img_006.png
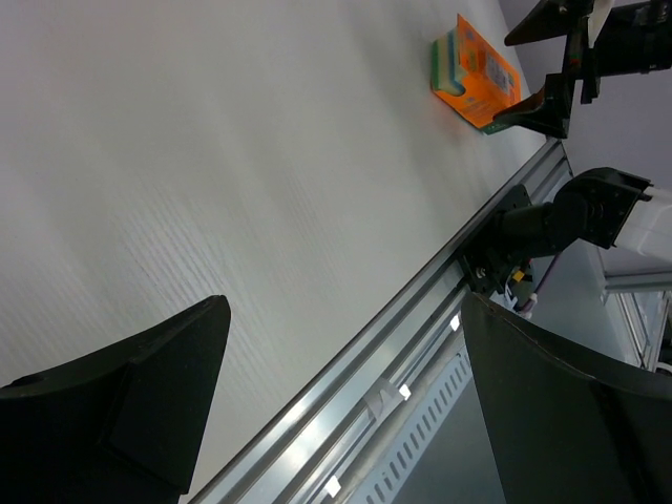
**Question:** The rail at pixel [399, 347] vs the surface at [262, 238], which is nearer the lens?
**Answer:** The surface at [262, 238].

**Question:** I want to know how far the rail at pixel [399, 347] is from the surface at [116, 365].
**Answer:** 12.1 inches.

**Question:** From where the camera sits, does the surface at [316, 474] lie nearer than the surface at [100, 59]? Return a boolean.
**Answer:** False

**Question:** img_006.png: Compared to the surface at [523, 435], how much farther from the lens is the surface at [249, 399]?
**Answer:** 6.7 inches.

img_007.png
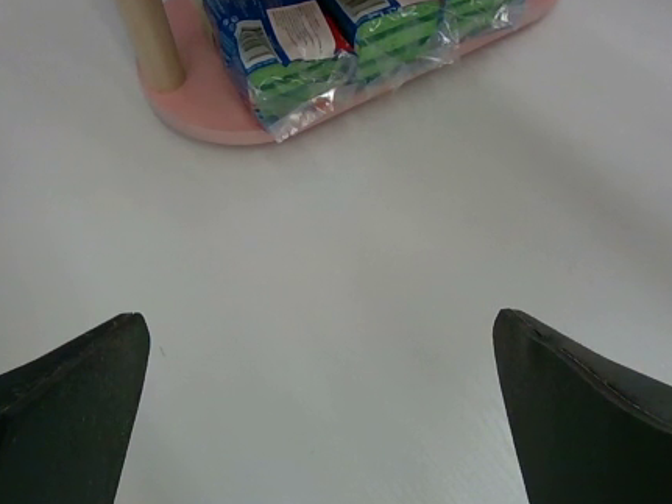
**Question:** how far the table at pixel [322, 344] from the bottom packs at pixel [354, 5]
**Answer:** 9.0 inches.

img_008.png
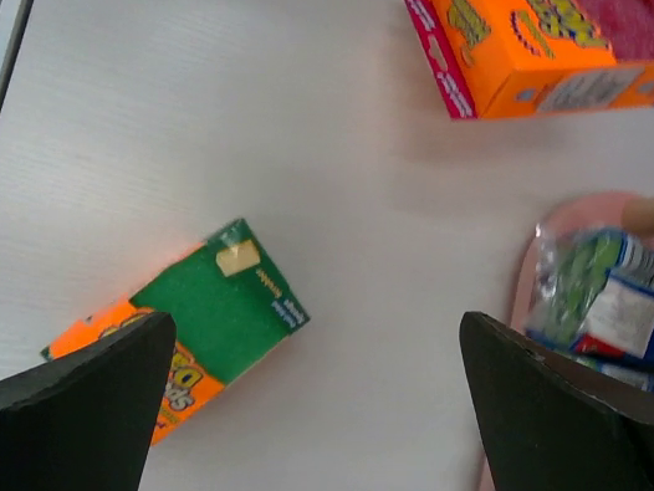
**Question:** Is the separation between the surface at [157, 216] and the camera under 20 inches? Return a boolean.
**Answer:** True

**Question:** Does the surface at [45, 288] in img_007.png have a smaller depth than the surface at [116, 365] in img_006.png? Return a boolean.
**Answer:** False

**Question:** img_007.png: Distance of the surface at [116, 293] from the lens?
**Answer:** 16.4 inches.

